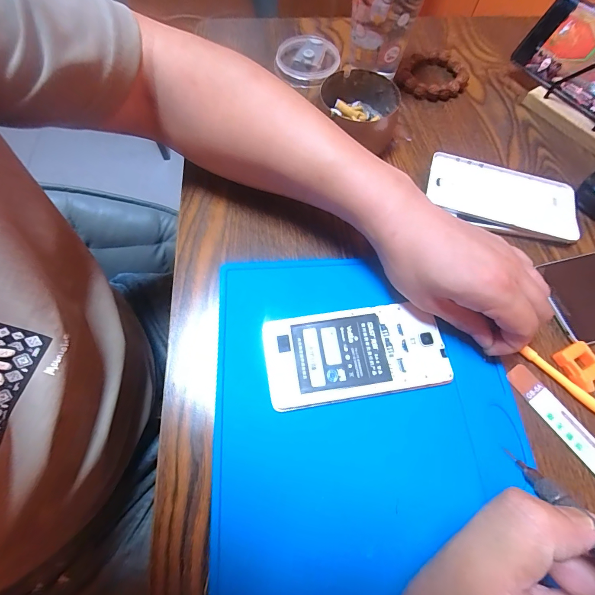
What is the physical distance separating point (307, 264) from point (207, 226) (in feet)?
0.343

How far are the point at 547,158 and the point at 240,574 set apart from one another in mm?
490

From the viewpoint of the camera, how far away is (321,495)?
236mm

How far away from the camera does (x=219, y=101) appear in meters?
0.251

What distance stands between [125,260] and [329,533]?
1.692ft

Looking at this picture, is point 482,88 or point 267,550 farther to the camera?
point 482,88

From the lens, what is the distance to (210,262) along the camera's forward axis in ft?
1.003

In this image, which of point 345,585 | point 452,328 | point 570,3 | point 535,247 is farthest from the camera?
point 570,3

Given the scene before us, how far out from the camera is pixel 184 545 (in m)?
0.220

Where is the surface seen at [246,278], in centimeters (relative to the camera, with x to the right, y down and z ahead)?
(-4.6, -1.8, 29.8)

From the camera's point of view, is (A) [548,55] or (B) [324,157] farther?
(A) [548,55]

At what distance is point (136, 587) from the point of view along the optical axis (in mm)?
384

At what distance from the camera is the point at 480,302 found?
0.731 feet

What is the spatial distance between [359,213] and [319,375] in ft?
0.421

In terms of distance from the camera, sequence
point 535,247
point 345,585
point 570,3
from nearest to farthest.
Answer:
point 345,585, point 535,247, point 570,3

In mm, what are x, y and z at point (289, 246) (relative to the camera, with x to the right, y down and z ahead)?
(-8, -49, 315)

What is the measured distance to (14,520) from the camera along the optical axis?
0.827 feet

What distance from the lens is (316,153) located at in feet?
0.800

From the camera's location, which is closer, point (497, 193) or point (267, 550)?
point (267, 550)

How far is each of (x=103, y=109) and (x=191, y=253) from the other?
12.7 cm

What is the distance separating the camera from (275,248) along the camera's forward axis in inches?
12.34

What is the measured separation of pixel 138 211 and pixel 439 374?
1.686 feet

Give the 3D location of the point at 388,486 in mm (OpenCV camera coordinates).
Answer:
(63, 131, 236)
